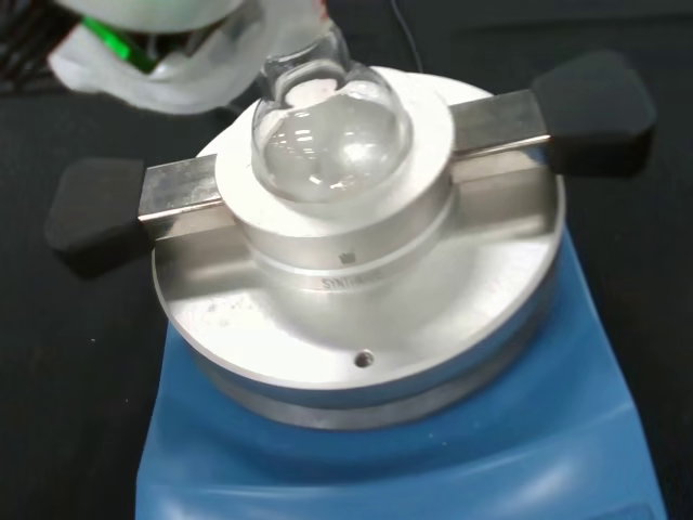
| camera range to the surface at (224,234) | 24 centimetres. |
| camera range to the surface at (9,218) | 40 centimetres. |
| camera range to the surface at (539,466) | 20 centimetres. |
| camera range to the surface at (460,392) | 21 centimetres. |
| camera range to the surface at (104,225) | 22 centimetres. |
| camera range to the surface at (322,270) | 21 centimetres. |
